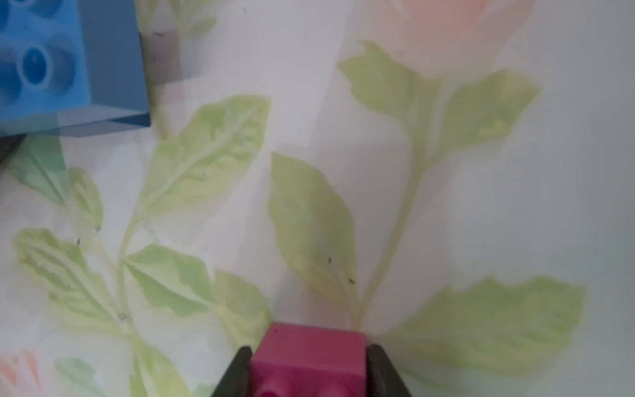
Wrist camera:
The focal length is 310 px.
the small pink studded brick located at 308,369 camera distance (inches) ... 3.4
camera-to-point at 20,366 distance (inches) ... 5.4
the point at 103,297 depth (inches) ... 4.9
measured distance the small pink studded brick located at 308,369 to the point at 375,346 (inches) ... 0.9
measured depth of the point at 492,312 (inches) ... 3.8
